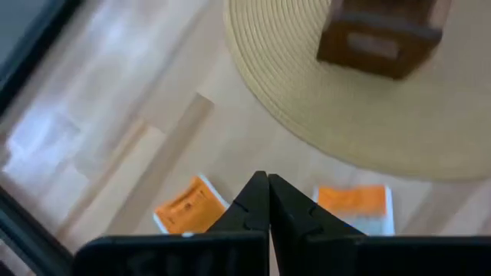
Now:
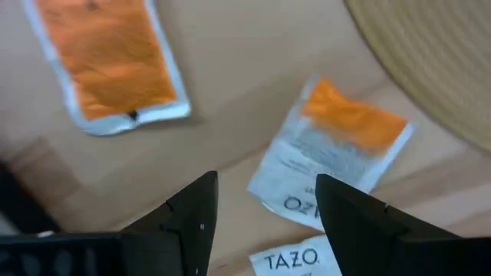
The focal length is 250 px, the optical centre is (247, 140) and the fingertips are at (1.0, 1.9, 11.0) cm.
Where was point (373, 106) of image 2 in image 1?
[358, 187]
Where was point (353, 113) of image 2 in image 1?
[347, 198]
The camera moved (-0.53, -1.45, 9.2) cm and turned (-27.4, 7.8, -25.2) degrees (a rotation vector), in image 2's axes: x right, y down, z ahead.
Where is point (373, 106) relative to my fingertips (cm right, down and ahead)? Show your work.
Same point in image 1: (358, 187)
Lens distortion: small
Without the rotation = (358, 187) rotated by (27.4, -7.8, 25.2) degrees = (316, 103)
Parallax in x = 316 - 373 = -57 px
Pixels from centre = 316 - 247 = 69 px
Depth = (focal length * move right - pixels from centre * move ahead) / parallax = (250 * (-0.53) - 69 * 9.2) / (-57) = (-132.5 - 634.8) / (-57) = -767.3 / (-57) = 13.5 cm
Right of the camera = (x - centre x) * depth / focal length = (373 - 247) * 13.5 / 250 = 6.8 cm
Down from the camera = (y - centre y) * depth / focal length = (106 - 140) * 13.5 / 250 = -1.8 cm
Offset = (right, down, depth) - fingertips = (6.8, -1.8, 13.5) - (1.0, 1.9, 11.0) = (5.8, -3.7, 2.5) cm
Between the fingers? no
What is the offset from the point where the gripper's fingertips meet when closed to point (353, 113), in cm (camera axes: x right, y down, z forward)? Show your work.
Same point in image 1: (347, 198)
Lens distortion: small
Without the rotation = (347, 198) rotated by (27.4, -7.8, 25.2) degrees = (301, 108)
Parallax in x = 301 - 353 = -52 px
Pixels from centre = 301 - 247 = 54 px
Depth = (focal length * move right - pixels from centre * move ahead) / parallax = (250 * (-0.53) - 54 * 9.2) / (-52) = (-132.5 - 496.8) / (-52) = -629.3 / (-52) = 12.1 cm
Right of the camera = (x - centre x) * depth / focal length = (353 - 247) * 12.1 / 250 = 5.1 cm
Down from the camera = (y - centre y) * depth / focal length = (113 - 140) * 12.1 / 250 = -1.3 cm
Offset = (right, down, depth) - fingertips = (5.1, -1.3, 12.1) - (1.0, 1.9, 11.0) = (4.1, -3.2, 1.1) cm
Between the fingers? no
